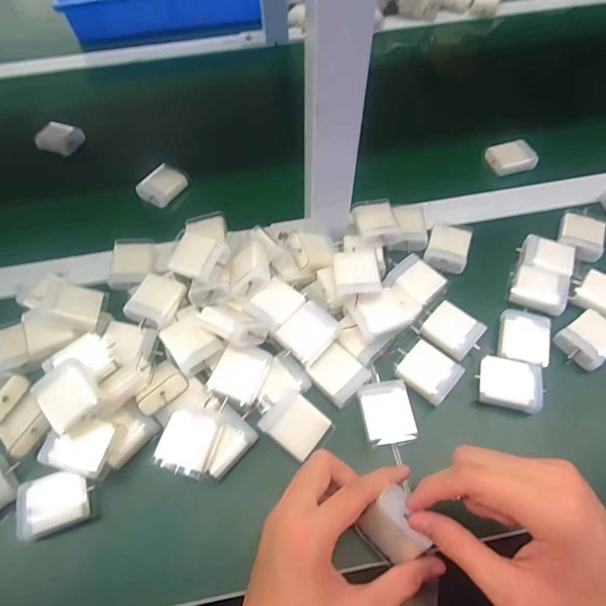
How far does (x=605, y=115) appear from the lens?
1442mm

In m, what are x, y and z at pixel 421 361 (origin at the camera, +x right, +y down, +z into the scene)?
(0.106, 0.053, 0.371)

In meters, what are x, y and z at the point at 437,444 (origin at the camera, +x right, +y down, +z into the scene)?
(0.113, 0.119, 0.349)

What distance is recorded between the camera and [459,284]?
0.423 meters

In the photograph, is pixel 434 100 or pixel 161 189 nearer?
pixel 161 189

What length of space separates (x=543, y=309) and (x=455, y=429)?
0.151 metres

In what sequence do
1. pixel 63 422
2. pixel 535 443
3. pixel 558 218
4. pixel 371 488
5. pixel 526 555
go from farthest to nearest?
pixel 558 218
pixel 535 443
pixel 63 422
pixel 371 488
pixel 526 555

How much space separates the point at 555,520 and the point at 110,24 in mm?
885

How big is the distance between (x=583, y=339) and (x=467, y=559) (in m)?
0.237

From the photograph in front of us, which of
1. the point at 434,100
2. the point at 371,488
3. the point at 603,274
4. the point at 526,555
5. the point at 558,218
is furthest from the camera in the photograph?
the point at 434,100

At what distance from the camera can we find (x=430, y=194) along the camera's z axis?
1.483 metres

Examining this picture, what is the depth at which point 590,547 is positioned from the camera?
0.690ft

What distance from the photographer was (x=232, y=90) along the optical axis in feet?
2.380

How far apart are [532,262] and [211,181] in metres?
0.578

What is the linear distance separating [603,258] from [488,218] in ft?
0.396

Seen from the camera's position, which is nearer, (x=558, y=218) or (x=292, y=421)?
(x=292, y=421)

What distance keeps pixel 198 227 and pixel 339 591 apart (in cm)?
33.3

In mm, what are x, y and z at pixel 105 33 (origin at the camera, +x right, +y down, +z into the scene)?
(-339, -463, 707)

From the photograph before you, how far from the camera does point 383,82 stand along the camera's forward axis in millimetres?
1246

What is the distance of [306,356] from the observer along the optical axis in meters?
0.353

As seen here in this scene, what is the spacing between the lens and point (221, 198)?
79.9 cm

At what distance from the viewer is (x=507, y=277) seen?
42.8cm

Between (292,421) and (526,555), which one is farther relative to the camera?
(292,421)
